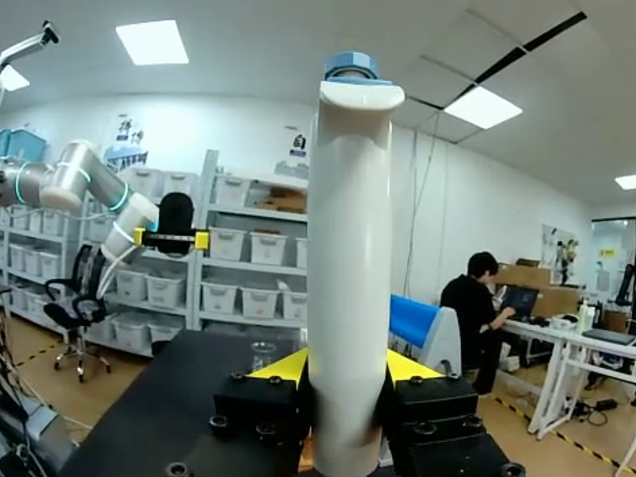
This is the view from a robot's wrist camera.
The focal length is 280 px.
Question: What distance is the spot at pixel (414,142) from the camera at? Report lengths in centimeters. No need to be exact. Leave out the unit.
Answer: 300

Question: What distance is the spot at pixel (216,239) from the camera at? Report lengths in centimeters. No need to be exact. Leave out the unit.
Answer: 207

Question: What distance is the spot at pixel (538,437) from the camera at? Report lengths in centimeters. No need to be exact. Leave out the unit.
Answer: 106

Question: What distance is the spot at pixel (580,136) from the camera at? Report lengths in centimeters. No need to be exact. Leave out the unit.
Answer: 194

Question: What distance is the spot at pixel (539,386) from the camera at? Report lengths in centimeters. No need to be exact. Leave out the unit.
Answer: 183

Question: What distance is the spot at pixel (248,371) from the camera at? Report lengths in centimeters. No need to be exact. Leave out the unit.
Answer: 69

